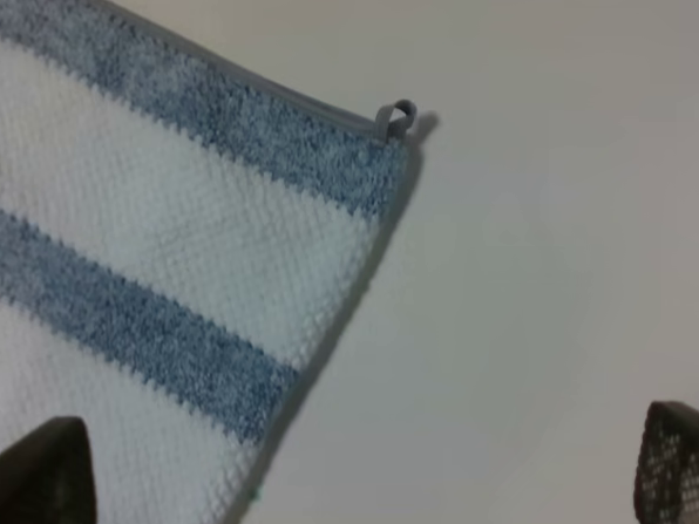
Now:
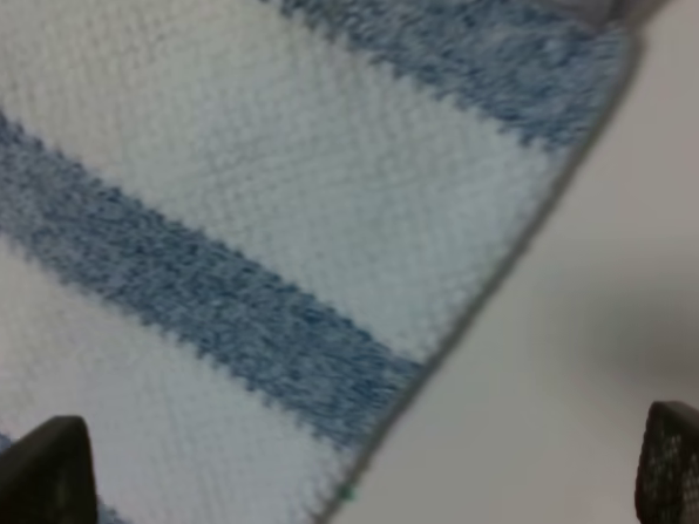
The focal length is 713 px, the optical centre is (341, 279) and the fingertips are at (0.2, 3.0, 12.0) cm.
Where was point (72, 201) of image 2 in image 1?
[65, 273]
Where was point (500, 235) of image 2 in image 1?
[342, 272]
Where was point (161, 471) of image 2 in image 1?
[112, 480]
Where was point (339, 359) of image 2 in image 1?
[241, 371]
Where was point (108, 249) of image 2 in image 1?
[86, 304]
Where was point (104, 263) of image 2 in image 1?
[83, 315]
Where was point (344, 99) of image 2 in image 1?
[241, 193]
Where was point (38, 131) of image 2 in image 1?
[48, 230]
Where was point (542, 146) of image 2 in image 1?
[361, 214]
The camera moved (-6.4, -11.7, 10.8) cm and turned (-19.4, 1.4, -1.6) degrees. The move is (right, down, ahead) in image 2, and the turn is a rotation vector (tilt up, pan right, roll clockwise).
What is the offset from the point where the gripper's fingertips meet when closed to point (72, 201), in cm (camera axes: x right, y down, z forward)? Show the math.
Match in image 1: (65, 273)
Lens distortion: small
Without the rotation = (65, 273) rotated by (19.4, -1.4, 1.6) degrees = (30, 11)
Disparity in y = 11 - 201 = -190 px
Pixels from centre = 11 - 279 = -268 px
Depth = (focal length * move down - pixels from centre * move ahead) / disparity = (713 * (-11.7) - (-268) * 10.8) / (-190) = (-8342.1 - (-2894.4)) / (-190) = -5447.7 / (-190) = 28.7 cm
Right of the camera = (x - centre x) * depth / focal length = (72 - 341) * 28.7 / 713 = -10.8 cm
Down from the camera = (y - centre y) * depth / focal length = (201 - 279) * 28.7 / 713 = -3.1 cm
From the fingertips = (right, down, depth) - fingertips = (-10.8, -3.1, 28.7) - (0.2, 3.0, 12.0) = (-11.0, -6.1, 16.7) cm
Would the fingertips close on that exact spot? no
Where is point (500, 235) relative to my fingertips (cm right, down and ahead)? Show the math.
Match in image 1: (342, 272)
Lens distortion: small
Without the rotation = (342, 272) rotated by (19.4, -1.4, 1.6) degrees = (328, 20)
Disparity in y = 20 - 235 = -215 px
Pixels from centre = 20 - 279 = -259 px
Depth = (focal length * move down - pixels from centre * move ahead) / disparity = (713 * (-11.7) - (-259) * 10.8) / (-215) = (-8342.1 - (-2797.2)) / (-215) = -5544.9 / (-215) = 25.8 cm
Right of the camera = (x - centre x) * depth / focal length = (500 - 341) * 25.8 / 713 = 5.8 cm
Down from the camera = (y - centre y) * depth / focal length = (235 - 279) * 25.8 / 713 = -1.6 cm
From the fingertips = (right, down, depth) - fingertips = (5.8, -1.6, 25.8) - (0.2, 3.0, 12.0) = (5.6, -4.6, 13.8) cm
Would the fingertips close on that exact spot? no
